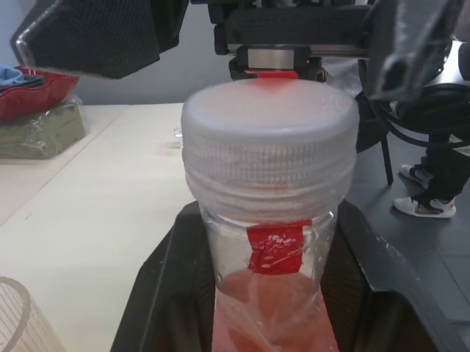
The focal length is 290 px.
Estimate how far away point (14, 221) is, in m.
0.33
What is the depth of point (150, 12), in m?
0.09
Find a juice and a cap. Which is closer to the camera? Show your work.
Juice: at (266, 313), depth ≈ 7.3 cm
Cap: at (257, 158), depth ≈ 5.0 cm
Comparison: 5.0 < 7.3
Closer: cap
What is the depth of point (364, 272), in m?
0.06
